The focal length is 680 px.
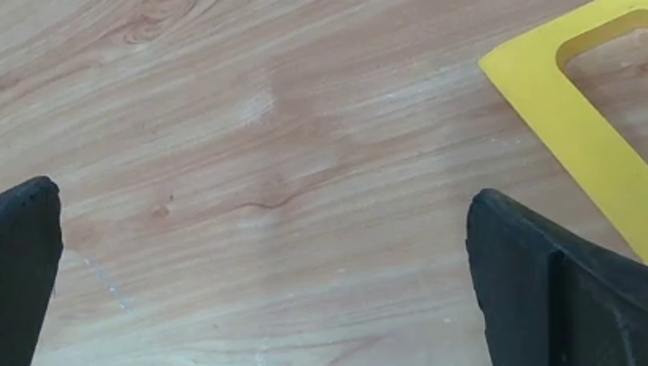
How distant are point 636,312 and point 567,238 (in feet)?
0.093

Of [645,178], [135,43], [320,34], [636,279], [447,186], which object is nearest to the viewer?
[636,279]

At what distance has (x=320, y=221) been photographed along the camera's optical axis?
0.278m

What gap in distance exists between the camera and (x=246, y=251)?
11.42 inches

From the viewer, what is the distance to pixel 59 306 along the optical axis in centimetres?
33.0

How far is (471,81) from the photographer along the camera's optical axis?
26.1 centimetres

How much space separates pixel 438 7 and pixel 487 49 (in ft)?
0.094

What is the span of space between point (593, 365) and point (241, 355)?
0.209 m

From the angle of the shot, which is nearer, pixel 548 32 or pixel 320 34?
pixel 548 32

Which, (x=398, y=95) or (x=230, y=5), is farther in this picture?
(x=230, y=5)

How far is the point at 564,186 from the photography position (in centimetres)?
24.0

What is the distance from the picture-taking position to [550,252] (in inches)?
4.04

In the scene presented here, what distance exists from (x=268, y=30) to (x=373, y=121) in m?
0.071

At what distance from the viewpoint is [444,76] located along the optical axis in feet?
0.873

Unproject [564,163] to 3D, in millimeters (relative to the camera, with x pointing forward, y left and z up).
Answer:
(227, -78, 7)

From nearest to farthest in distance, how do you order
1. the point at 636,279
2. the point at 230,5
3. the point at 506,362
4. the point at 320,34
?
the point at 636,279
the point at 506,362
the point at 320,34
the point at 230,5

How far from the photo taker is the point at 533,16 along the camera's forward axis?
0.255 m

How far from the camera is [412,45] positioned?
274 millimetres

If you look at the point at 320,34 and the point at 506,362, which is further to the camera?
the point at 320,34

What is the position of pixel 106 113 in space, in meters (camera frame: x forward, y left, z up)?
(0.342, 0.111, 0.036)

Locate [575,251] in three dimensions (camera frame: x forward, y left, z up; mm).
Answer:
(105, -37, -10)

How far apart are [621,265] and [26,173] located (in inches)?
12.96

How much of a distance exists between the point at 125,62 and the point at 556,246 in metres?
0.283
